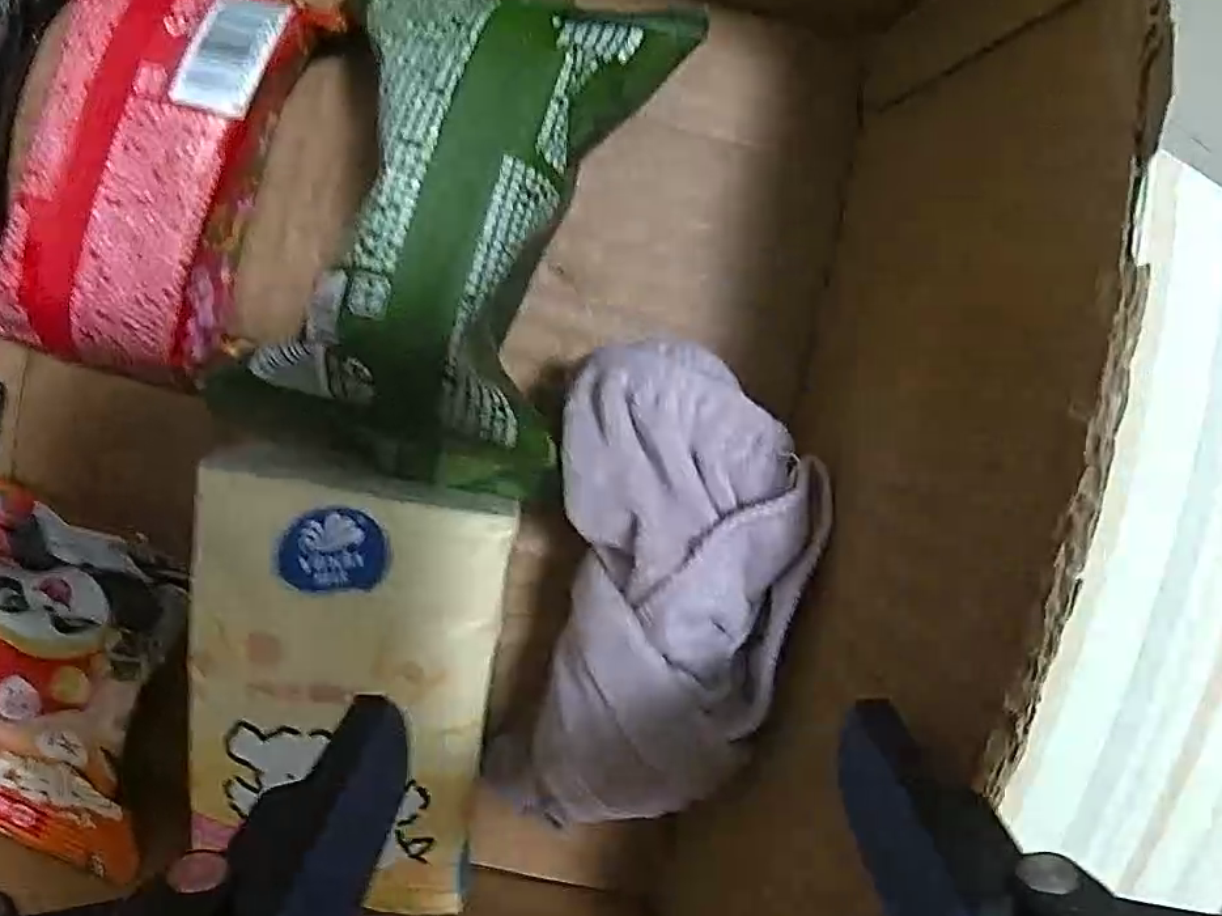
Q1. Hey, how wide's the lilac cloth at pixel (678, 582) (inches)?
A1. 1.7 in

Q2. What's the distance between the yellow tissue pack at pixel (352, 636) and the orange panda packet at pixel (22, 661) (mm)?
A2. 86 mm

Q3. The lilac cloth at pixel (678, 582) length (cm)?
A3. 9.6 cm

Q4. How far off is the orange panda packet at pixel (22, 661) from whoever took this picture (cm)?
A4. 14.1 cm

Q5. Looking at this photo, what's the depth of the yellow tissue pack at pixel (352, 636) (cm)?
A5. 13.9 cm

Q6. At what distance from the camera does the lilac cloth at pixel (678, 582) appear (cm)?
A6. 14.4 cm

